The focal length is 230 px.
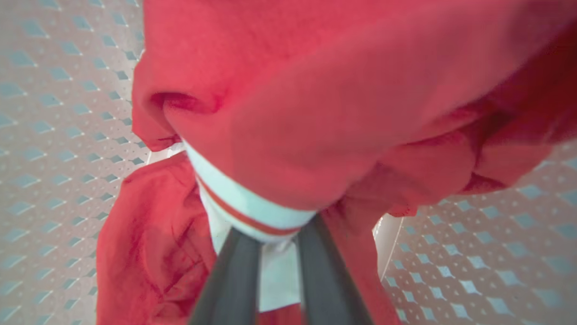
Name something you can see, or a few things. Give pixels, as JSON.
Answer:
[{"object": "clothing", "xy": [314, 89]}]

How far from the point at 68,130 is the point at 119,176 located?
0.164 feet

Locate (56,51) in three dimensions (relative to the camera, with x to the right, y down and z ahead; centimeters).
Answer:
(-10.8, -5.2, 9.9)

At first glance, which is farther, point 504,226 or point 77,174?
point 77,174

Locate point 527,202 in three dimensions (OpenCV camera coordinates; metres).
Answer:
(0.096, 0.016, 0.089)

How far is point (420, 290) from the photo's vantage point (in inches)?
5.08

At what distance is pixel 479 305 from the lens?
97 mm

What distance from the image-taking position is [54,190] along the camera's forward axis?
0.119 metres

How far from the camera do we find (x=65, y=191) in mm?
125

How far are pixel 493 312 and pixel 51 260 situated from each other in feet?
0.726

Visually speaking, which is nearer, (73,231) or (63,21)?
(63,21)

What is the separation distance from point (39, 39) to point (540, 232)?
0.218 m

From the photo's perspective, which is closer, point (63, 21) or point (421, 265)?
point (63, 21)

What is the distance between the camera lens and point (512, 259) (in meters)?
0.089

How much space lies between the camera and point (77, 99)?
0.383 feet

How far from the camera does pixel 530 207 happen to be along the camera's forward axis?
0.088 m

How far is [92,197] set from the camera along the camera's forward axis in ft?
0.470
